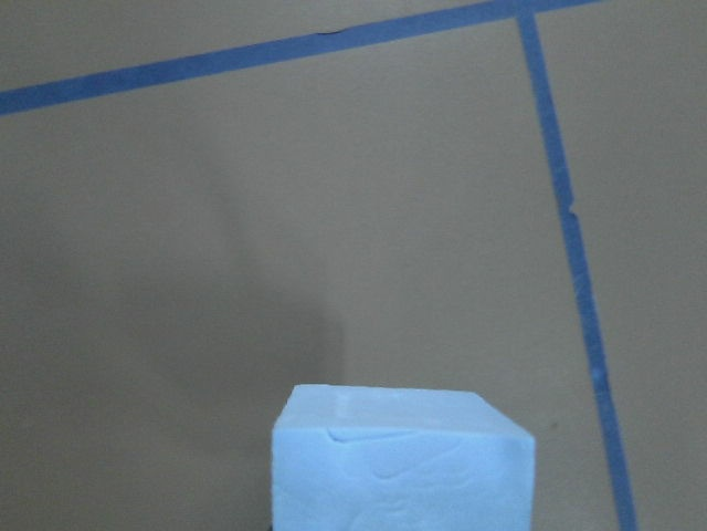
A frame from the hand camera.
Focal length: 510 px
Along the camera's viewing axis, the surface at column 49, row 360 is 222 millimeters out.
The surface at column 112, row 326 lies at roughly 227 millimeters from the camera.
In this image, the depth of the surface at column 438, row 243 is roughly 251 millimeters.
